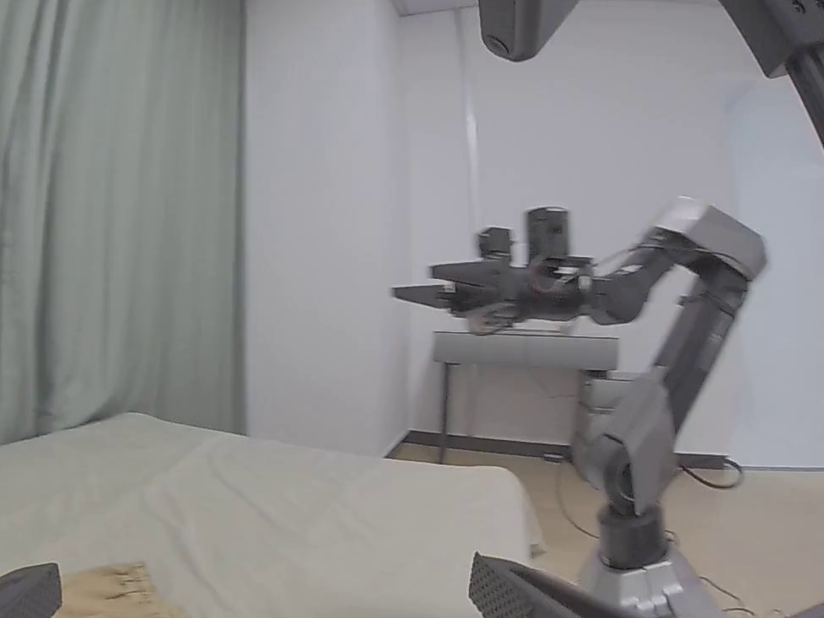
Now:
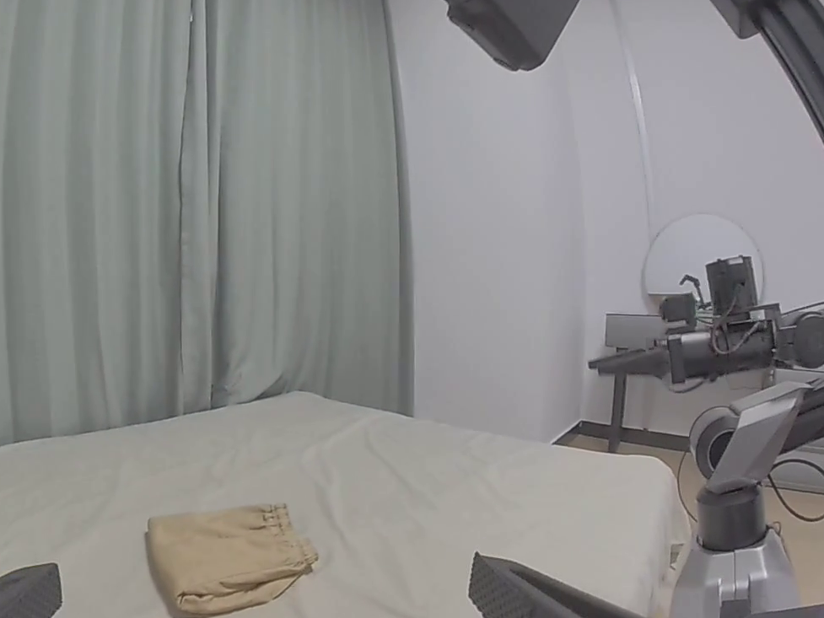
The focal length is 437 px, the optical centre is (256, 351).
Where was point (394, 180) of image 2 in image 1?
[233, 192]
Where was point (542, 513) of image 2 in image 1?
[414, 537]
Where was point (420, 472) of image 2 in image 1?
[278, 501]
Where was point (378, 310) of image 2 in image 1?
[212, 325]
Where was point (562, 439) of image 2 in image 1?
[393, 451]
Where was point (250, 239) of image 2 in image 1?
[81, 244]
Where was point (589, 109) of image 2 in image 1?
[426, 140]
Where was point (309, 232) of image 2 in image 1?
[145, 240]
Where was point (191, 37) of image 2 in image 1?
[39, 14]
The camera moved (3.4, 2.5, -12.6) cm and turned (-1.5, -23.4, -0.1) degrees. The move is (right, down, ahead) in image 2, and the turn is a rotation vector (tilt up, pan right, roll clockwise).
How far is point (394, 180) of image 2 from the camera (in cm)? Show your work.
In image 1: (233, 192)
Lens distortion: too large to triangulate
Estimated depth ≈ 224.9 cm
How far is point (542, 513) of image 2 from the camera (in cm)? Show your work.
In image 1: (414, 537)
Lens distortion: too large to triangulate
Estimated depth ≈ 73.3 cm
